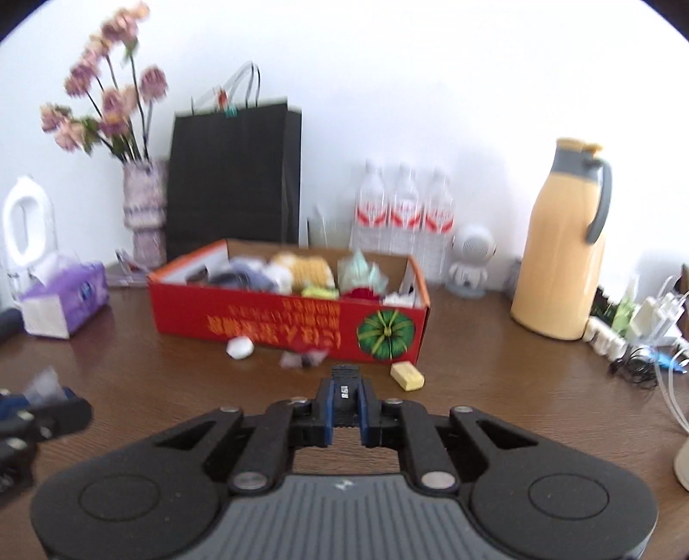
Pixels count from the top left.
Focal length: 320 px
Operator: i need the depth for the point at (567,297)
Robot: Looks like 39.6 centimetres.
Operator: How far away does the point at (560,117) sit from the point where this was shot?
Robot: 46.8 centimetres, roughly.
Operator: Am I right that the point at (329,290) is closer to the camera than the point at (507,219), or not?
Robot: yes
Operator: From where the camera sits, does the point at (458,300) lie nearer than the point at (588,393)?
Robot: no
